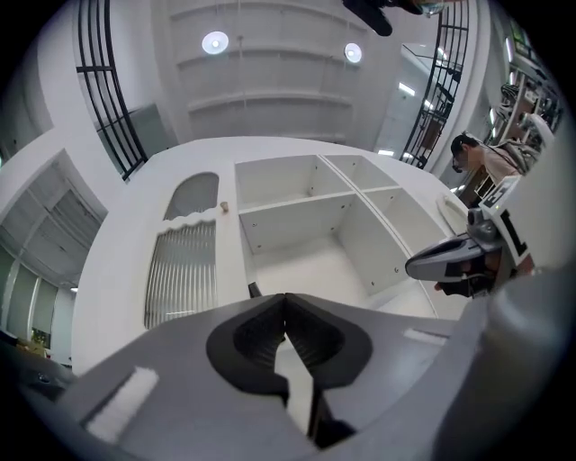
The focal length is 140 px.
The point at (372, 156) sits 135.0 cm from the camera.
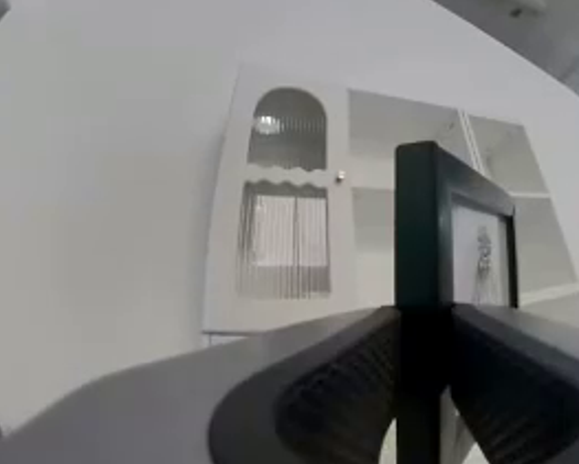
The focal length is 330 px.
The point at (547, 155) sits 121.9 cm from the camera.
